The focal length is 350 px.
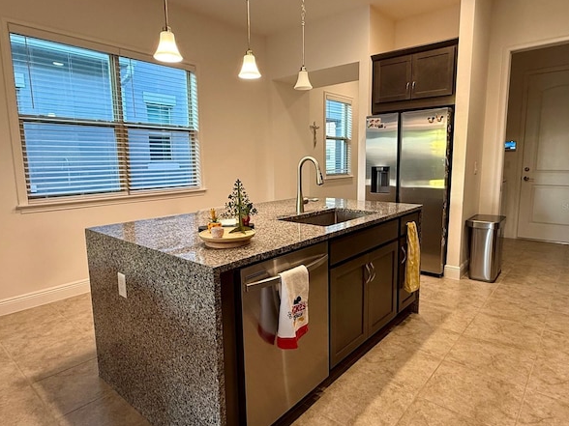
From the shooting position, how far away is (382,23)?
13.7 feet

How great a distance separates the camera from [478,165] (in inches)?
155

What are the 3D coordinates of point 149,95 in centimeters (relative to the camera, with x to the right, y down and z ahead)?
(-147, -129, 380)

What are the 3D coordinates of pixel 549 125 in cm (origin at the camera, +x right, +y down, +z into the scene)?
(373, -124, 484)

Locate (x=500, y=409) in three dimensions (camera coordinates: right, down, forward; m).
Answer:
(1.11, 1.00, 1.79)

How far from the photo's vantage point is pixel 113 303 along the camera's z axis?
1.85 metres

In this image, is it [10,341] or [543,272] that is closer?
[10,341]

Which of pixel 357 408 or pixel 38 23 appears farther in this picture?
pixel 38 23

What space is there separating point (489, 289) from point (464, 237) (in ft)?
1.91

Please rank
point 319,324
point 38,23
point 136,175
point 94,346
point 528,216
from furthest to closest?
point 528,216 > point 136,175 > point 38,23 > point 94,346 > point 319,324

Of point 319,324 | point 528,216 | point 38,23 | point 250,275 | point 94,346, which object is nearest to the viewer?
point 250,275

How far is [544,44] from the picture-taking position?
353 centimetres

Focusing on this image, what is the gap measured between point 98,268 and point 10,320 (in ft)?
5.66

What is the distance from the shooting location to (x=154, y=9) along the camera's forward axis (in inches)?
146

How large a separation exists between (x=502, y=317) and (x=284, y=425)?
2.07 metres

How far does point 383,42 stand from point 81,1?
3.24 m

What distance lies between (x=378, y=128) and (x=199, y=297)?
10.5 ft

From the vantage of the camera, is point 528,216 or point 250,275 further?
point 528,216

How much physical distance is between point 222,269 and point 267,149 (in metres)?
4.07

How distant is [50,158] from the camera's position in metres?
3.16

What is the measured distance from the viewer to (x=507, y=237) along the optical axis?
17.7 ft

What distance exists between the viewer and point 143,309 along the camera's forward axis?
163cm

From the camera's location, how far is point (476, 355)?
228 centimetres
